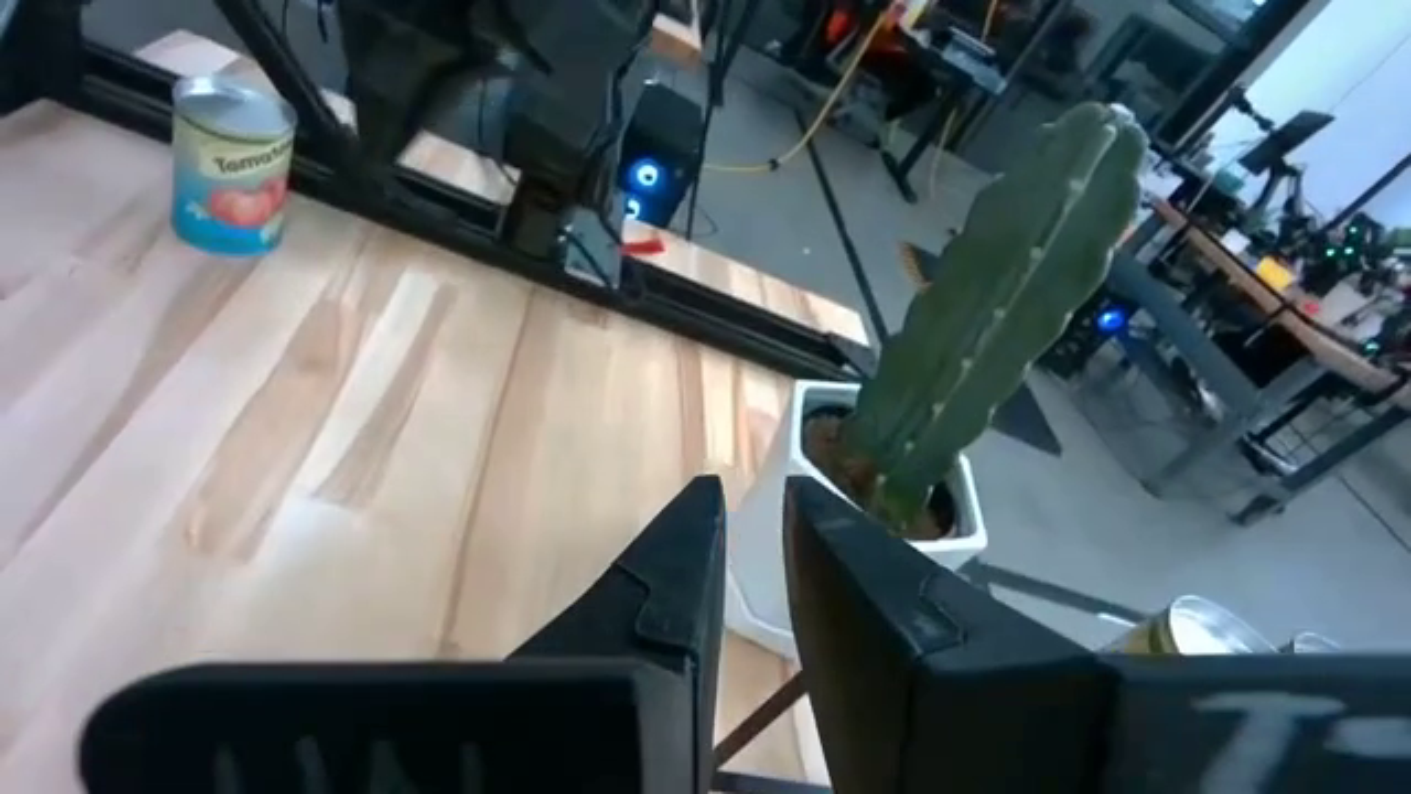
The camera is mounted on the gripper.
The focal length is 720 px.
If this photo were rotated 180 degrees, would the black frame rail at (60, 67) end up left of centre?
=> No
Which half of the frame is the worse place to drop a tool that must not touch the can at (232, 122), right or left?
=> Left
